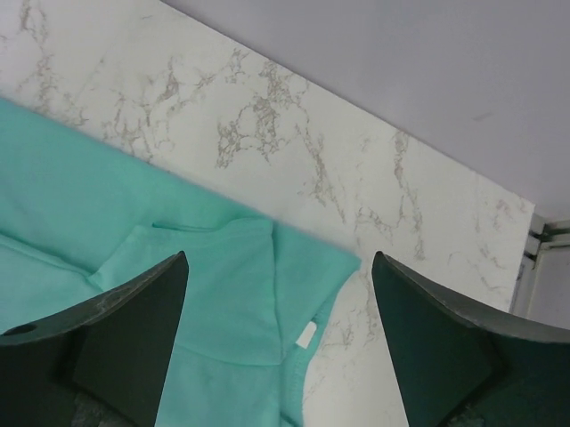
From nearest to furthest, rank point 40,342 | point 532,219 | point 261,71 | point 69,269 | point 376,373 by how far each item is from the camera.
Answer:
point 40,342, point 69,269, point 376,373, point 261,71, point 532,219

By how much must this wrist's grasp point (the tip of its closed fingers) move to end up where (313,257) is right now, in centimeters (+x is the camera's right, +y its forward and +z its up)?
(3.3, 20.9, -2.4)

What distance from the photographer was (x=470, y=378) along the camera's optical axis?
7.3 cm

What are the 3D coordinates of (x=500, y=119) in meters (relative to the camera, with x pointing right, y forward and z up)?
(0.209, 0.332, 0.091)

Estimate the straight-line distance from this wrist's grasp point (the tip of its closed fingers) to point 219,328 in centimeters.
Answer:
20.6

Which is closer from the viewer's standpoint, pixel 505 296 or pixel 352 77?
pixel 352 77

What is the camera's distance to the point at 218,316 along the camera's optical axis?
32.8 cm

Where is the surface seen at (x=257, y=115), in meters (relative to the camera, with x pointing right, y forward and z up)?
(-0.027, 0.371, 0.106)

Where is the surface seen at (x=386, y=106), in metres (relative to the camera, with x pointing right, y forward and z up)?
(0.114, 0.382, 0.119)

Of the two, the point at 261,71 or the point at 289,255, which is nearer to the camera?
the point at 289,255

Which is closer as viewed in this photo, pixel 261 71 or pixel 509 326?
pixel 509 326

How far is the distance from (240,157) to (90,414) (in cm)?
30.2

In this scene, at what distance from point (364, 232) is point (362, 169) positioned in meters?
0.071

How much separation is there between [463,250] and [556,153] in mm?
133

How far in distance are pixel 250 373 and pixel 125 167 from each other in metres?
0.229

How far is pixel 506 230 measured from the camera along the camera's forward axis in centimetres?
41.7

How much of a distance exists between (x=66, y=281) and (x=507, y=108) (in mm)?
425

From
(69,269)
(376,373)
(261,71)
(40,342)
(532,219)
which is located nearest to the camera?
(40,342)

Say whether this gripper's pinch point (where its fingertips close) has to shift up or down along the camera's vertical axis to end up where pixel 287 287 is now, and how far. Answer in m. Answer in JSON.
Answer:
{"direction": "down", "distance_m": 0.053}

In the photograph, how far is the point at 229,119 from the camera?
36.4 cm

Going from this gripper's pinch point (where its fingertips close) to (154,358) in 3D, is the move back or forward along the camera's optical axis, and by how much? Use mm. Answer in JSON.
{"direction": "back", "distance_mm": 37}

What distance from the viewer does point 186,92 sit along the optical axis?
0.359 meters

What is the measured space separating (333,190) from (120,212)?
214 millimetres

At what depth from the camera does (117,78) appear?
0.345 m

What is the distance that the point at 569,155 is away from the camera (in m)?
0.338

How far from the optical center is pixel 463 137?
14.84 inches

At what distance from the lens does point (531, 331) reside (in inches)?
2.70
